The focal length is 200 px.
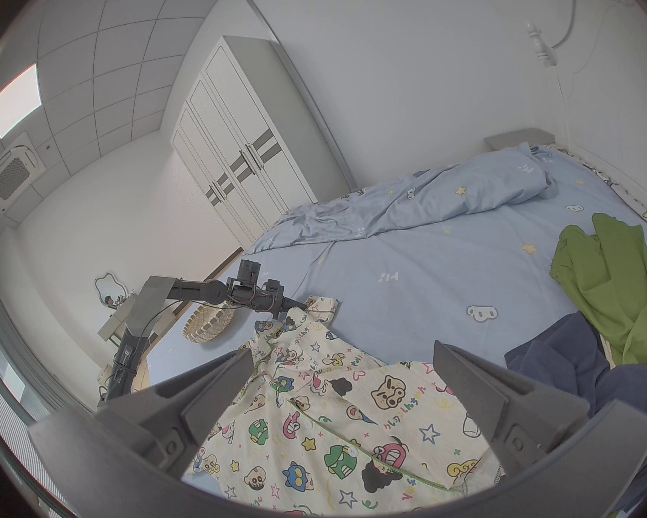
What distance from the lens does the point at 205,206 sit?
3.16m

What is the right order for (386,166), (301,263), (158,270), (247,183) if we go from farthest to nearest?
1. (158,270)
2. (247,183)
3. (386,166)
4. (301,263)

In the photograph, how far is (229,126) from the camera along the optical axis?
132.7cm

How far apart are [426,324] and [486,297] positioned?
0.400 ft

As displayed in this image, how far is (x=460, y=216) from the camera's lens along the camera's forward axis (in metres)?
0.49

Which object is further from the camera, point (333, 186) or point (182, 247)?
point (182, 247)

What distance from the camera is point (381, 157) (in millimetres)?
1454

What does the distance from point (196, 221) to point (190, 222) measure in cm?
12.6

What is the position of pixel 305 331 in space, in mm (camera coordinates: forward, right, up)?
(420, -41, -160)

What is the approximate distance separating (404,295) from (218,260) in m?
3.89

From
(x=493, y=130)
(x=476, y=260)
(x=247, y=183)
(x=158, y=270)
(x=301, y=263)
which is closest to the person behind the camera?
(x=476, y=260)

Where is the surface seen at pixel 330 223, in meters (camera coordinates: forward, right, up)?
(0.838, 0.030, 0.154)

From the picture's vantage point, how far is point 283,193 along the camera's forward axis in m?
1.55

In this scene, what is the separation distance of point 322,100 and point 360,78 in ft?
1.21

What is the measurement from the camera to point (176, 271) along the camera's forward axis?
303.8 cm

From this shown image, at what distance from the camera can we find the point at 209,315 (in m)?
0.78

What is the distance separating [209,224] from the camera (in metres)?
3.31

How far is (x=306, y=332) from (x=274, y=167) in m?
1.36

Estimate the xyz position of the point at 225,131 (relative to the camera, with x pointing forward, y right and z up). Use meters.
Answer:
(1.380, -0.847, 1.059)

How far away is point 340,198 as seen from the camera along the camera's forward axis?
1.20m

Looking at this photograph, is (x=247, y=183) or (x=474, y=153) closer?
(x=474, y=153)

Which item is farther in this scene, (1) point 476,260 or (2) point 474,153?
(2) point 474,153

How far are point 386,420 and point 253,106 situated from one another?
5.517 feet
